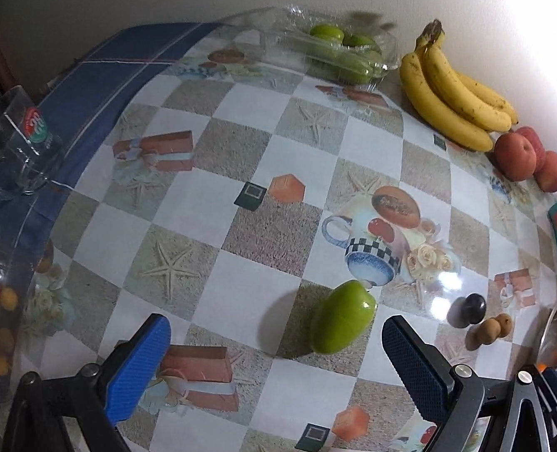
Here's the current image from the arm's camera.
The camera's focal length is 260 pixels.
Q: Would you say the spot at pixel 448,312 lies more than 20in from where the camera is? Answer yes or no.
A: no
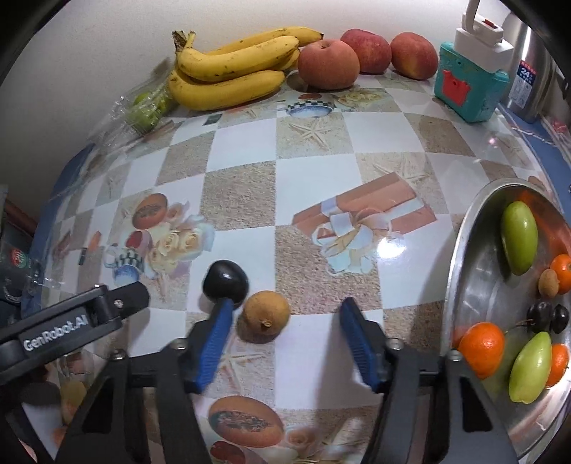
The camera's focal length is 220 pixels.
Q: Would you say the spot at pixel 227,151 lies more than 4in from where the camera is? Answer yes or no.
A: yes
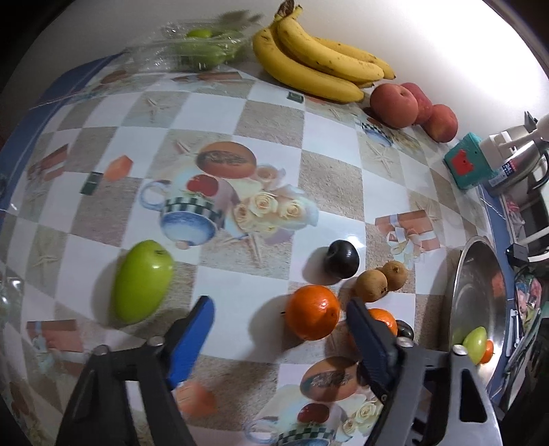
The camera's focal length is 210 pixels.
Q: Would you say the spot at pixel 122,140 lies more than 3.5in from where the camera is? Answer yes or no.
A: yes
